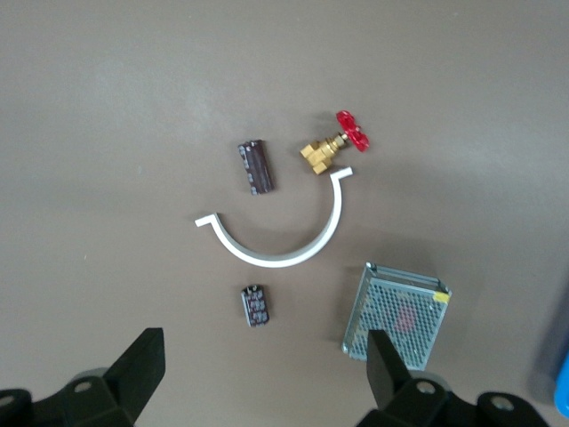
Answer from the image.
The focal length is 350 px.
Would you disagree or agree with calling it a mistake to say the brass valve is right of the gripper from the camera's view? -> Disagree
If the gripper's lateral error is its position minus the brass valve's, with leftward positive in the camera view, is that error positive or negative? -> Positive
